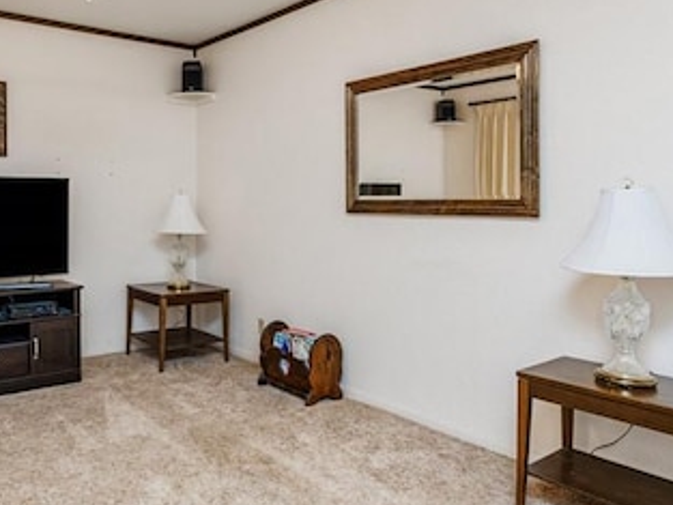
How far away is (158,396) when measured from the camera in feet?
12.0

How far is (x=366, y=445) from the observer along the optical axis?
317cm

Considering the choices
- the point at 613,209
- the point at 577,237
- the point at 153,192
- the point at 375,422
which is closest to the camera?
the point at 613,209

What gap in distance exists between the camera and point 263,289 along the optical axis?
14.6 ft

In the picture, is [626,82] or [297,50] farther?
[297,50]

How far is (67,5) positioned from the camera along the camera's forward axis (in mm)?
3717

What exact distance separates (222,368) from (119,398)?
2.99 feet

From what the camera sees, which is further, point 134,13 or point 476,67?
point 134,13

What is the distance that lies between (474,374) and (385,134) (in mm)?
1359

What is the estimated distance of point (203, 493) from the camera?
8.30ft

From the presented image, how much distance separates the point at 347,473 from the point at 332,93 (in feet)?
7.26

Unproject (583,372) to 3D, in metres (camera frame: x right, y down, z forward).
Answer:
(0.89, 0.44, 2.64)

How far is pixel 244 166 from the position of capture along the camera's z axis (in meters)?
4.56

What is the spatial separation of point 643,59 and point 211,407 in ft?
8.73

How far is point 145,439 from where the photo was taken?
301 centimetres

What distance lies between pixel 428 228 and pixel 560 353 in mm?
858

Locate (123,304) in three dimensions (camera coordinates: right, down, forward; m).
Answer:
(-1.68, 0.41, 4.61)

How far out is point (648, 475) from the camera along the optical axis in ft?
8.77

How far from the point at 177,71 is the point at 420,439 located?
10.9 ft

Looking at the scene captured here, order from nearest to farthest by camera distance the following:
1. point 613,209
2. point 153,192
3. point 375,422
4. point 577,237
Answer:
point 613,209 → point 577,237 → point 375,422 → point 153,192

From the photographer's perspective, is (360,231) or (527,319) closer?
(527,319)

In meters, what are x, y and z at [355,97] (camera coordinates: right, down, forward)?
(0.09, -0.93, 3.70)

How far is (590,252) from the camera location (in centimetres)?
245
